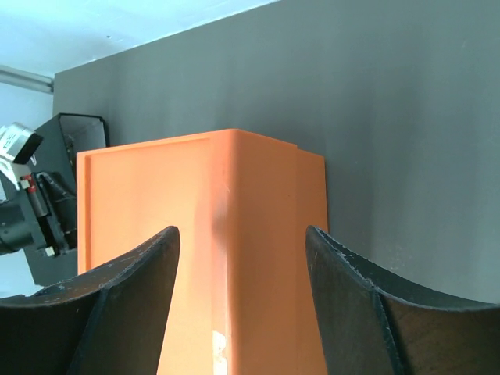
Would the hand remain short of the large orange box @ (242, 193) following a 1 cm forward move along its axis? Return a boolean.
True

